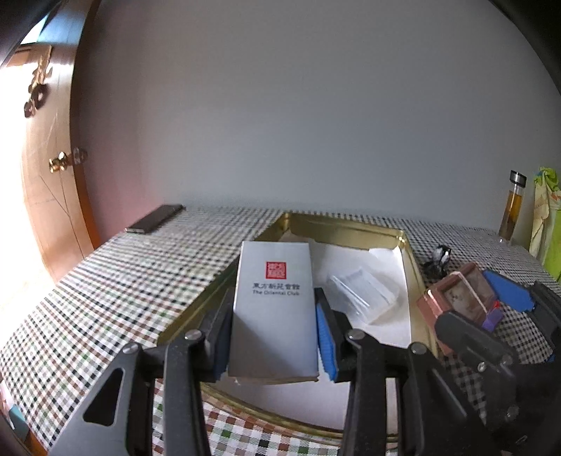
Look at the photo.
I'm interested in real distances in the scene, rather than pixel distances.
How far from the spot at (415, 314) is the spot at (348, 357)?
145 mm

Can you tell me which is farther away, the spot at (348, 357) or the spot at (419, 198)?
The spot at (419, 198)

how far away is the spot at (351, 338) from the camera in this shot
75 mm

